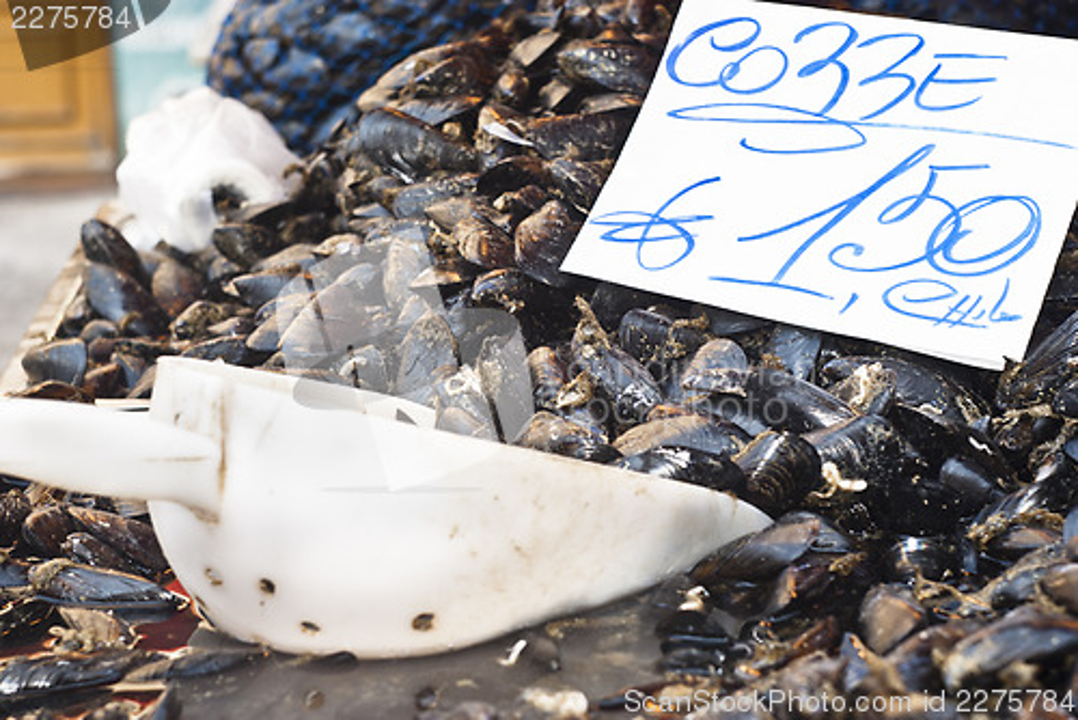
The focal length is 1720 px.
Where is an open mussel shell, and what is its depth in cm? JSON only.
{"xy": [779, 471], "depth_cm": 68.7}
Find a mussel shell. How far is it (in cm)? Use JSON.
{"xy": [917, 386], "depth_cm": 74.1}
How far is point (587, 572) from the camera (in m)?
0.67
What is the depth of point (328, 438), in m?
0.64
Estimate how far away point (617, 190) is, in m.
0.84
